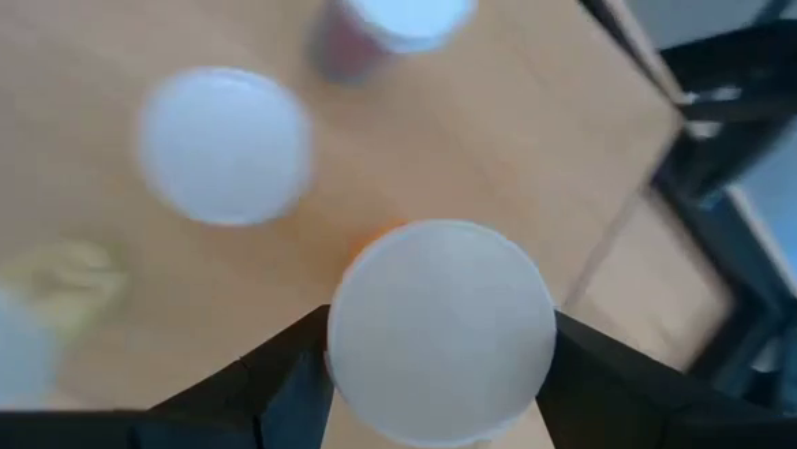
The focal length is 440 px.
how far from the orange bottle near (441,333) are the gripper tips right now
2.5 cm in a straight line.

